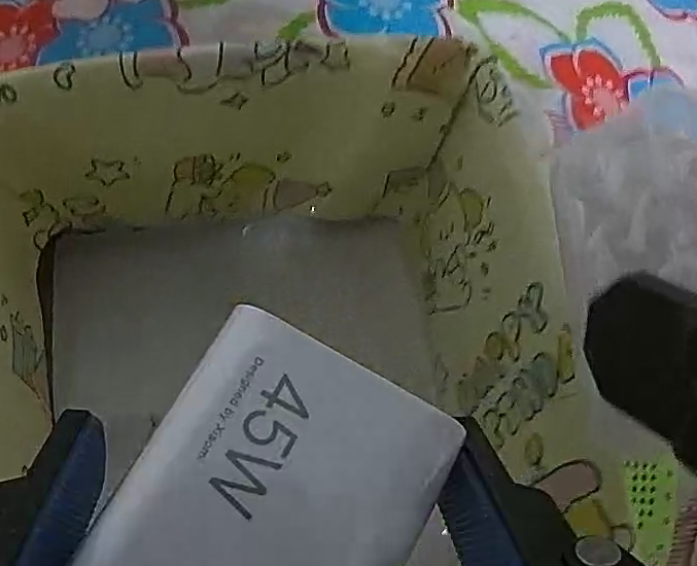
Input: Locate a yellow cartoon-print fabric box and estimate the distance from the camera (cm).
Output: <195, 94>, 16 cm
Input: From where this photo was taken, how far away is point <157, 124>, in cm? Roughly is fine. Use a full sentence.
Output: The z-distance from the camera to point <157, 124> is 16 cm.
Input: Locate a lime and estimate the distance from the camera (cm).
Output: No lime in view, so I can't say.
